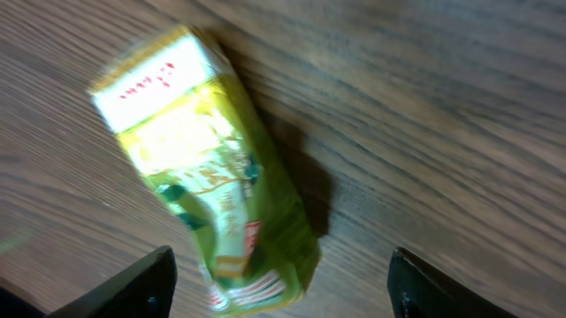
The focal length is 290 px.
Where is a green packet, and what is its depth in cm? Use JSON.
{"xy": [170, 97], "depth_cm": 10.2}
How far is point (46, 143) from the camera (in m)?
0.207
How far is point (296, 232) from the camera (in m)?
0.142
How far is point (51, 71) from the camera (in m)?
0.179
